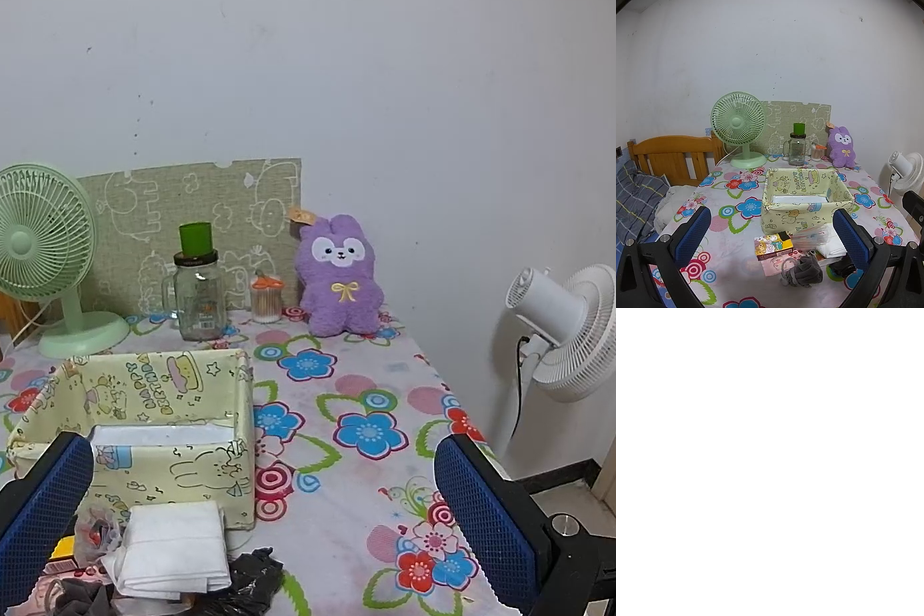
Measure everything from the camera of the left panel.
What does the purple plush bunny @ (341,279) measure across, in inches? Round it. 5 inches
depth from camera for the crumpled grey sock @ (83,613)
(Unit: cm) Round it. 18 centimeters
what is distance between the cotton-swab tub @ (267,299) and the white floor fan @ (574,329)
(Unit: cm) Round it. 58 centimeters
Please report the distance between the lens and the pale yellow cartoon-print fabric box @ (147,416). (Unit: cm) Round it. 42 centimeters
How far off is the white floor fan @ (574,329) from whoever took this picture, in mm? 608 millimeters
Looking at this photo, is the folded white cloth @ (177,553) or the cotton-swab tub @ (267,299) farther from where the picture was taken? The cotton-swab tub
